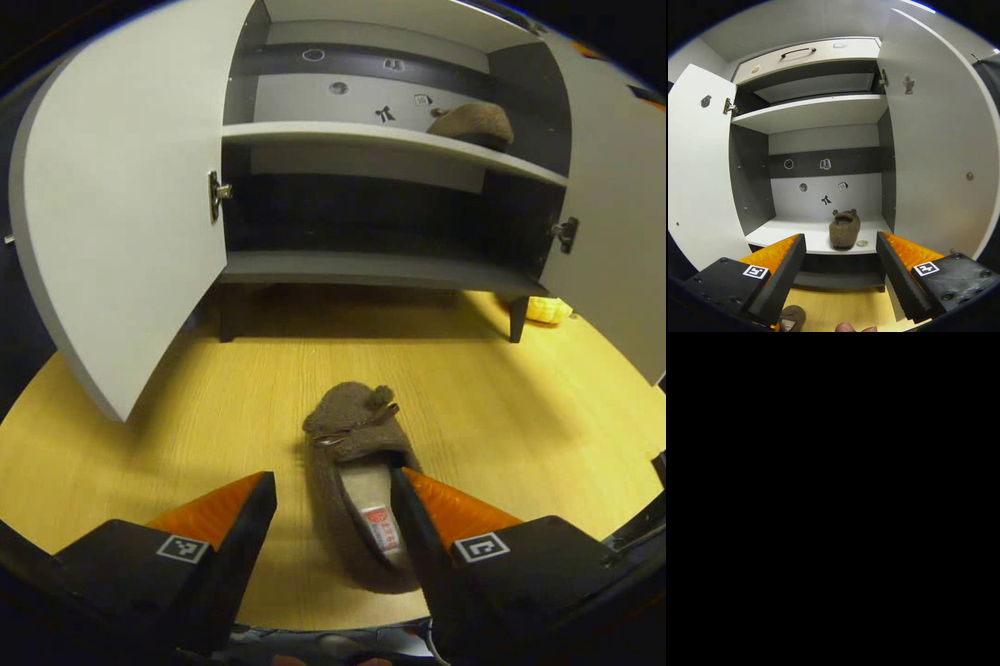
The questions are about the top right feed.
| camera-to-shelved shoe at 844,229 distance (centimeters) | 34.8 |
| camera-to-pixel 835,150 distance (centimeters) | 62.9 |
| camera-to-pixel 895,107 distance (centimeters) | 28.1 |
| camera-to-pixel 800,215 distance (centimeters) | 64.5 |
